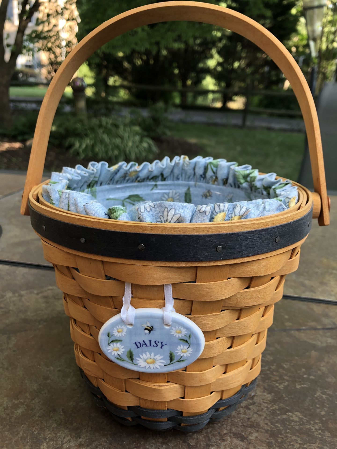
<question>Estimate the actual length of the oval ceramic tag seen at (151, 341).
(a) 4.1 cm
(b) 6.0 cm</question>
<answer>b</answer>
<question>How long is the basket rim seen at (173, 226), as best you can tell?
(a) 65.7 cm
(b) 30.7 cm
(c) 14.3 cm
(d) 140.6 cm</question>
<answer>c</answer>
